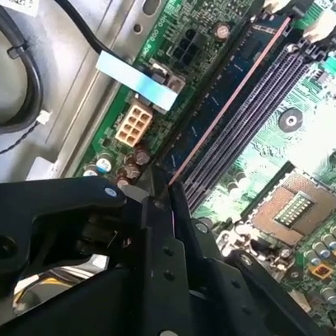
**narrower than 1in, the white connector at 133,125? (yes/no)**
yes

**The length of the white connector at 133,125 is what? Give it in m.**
0.020m

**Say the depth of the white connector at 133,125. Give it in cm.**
14.9cm

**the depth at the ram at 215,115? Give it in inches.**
5.2in

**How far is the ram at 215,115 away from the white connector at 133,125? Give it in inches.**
1.5in

